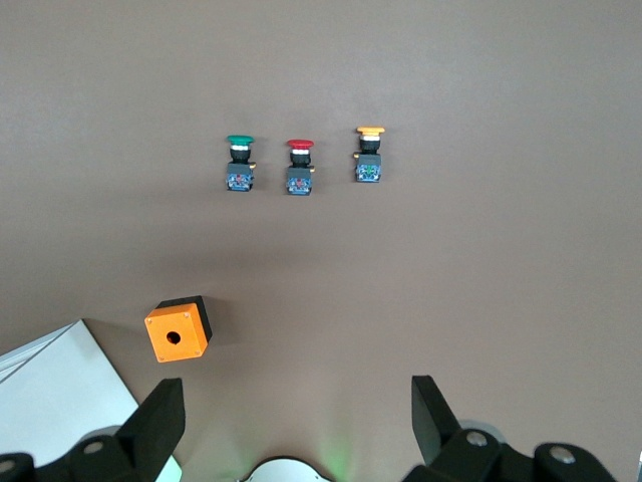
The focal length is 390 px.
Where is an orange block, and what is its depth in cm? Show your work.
Position in the image: (179, 330)
Opposite edges: (148, 335), (208, 324)
Span in pixels = sqrt((208 - 148)**2 + (335 - 324)**2) = 61 px
Real span ~ 9.1 cm
Distance from the camera = focal length * real span / span in pixels = 390 * 9.1 / 61 = 58.2 cm
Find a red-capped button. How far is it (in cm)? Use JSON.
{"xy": [295, 143], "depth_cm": 54.7}
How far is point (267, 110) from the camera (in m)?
0.560
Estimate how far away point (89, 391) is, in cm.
59.7
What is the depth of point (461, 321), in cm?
65.0
